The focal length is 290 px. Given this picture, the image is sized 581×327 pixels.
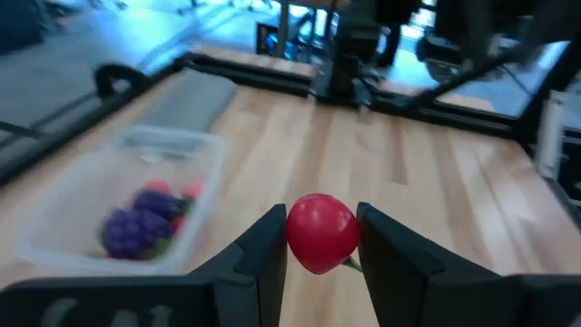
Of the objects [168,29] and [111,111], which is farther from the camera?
[168,29]

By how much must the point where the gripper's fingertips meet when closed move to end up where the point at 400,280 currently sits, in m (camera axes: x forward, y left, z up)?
(-0.040, -0.015, -0.008)

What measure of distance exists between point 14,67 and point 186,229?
3.34 m

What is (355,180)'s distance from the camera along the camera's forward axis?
431 mm

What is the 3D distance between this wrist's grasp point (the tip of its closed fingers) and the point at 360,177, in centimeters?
33.9

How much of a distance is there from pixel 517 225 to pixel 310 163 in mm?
295

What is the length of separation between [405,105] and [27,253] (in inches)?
23.31

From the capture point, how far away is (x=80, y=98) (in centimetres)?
220.9

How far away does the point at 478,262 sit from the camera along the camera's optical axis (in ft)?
1.11

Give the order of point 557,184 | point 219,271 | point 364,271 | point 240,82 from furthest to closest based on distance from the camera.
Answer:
1. point 240,82
2. point 557,184
3. point 364,271
4. point 219,271

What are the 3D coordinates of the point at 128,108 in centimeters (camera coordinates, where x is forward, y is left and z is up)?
(51.2, 28.9, 10.2)

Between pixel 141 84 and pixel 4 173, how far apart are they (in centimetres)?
26.8

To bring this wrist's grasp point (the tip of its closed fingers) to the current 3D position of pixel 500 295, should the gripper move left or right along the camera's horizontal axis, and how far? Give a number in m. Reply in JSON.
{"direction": "right", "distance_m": 0.018}

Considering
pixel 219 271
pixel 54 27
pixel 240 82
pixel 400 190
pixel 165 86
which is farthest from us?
pixel 54 27

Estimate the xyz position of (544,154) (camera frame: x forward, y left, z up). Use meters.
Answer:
(0.502, -0.433, 0.020)

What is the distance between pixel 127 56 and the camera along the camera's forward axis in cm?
289.7

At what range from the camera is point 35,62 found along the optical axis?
102.60 inches

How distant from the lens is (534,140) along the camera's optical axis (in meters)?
0.55

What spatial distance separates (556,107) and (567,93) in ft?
0.10

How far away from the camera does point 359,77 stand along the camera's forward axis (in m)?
0.58

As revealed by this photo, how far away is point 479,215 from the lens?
15.79 inches

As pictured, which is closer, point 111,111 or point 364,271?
point 364,271

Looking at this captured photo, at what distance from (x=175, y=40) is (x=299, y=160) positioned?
3.54m

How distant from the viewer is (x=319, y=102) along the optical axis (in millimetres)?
609

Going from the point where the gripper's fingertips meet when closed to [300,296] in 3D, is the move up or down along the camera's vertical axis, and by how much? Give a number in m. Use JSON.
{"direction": "down", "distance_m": 0.108}

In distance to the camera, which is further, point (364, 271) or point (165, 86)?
point (165, 86)

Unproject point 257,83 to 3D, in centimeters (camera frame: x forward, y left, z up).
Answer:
(62.7, 7.7, 17.8)
